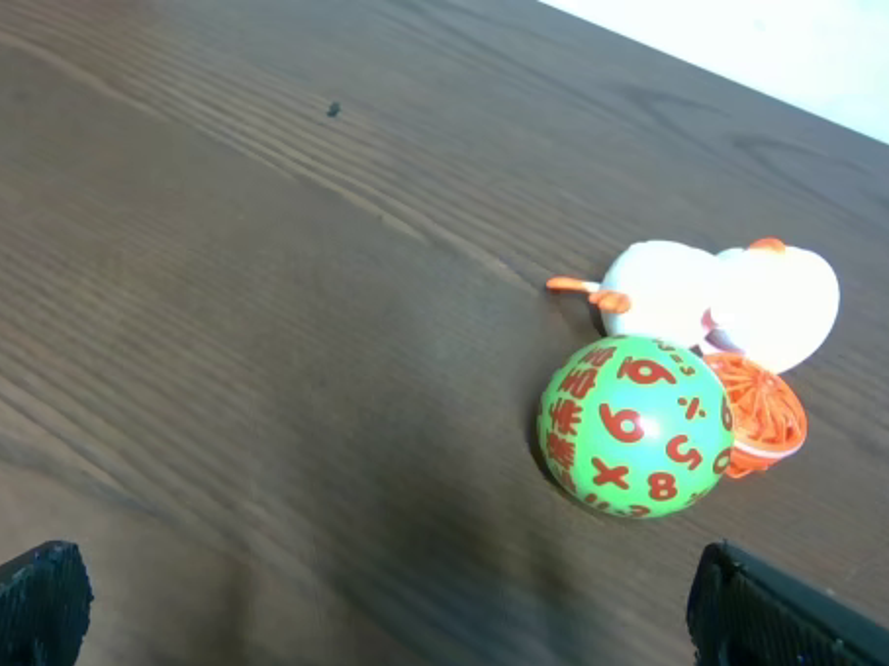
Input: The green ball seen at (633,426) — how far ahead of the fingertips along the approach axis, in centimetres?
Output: 10.2 cm
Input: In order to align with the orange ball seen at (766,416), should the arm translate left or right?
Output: Right
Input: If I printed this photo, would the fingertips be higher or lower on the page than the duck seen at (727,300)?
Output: Lower
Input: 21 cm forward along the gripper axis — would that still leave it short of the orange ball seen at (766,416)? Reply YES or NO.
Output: NO
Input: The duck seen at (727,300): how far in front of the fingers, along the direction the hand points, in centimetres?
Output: 18.0 cm
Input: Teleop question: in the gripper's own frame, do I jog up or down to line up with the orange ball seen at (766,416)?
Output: Down
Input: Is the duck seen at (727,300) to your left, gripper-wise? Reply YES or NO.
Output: NO
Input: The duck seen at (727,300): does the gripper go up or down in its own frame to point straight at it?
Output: Down
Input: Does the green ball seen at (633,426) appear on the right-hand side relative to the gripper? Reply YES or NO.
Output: YES
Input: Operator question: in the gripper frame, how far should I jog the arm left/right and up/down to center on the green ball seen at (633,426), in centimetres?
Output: Right: 8.2 cm, down: 3.8 cm
